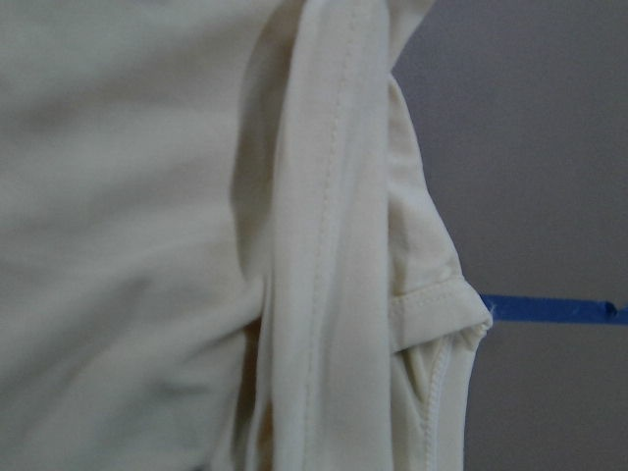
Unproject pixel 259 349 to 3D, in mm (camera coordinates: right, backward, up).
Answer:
(-18, -146, -37)

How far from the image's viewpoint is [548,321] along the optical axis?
0.187m

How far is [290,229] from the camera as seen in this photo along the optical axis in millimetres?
142

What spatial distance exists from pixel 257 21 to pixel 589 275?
0.170 metres

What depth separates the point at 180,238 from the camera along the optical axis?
5.73 inches

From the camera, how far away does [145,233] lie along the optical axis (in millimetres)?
143

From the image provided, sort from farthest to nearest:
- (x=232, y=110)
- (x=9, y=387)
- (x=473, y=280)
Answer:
(x=473, y=280)
(x=232, y=110)
(x=9, y=387)

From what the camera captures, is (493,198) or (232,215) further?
(493,198)

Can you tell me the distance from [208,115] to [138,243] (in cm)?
4.9

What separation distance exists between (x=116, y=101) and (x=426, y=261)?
119 mm

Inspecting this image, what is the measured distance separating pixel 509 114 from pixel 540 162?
0.081 feet

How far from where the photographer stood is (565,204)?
19.6 cm

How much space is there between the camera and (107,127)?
0.144 m

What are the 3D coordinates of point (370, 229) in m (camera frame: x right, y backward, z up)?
(0.019, -0.155, 0.002)

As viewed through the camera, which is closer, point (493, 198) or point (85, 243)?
point (85, 243)

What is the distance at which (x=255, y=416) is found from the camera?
14.5 cm

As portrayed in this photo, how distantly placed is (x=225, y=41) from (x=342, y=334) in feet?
0.348

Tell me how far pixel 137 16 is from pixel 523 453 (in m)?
0.211

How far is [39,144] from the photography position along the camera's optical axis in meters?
0.137

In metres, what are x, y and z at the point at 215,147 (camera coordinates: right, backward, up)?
(-0.034, -0.154, 0.029)

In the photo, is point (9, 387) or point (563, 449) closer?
point (9, 387)

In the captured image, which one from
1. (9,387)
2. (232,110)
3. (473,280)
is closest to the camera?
(9,387)

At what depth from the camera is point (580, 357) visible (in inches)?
7.47
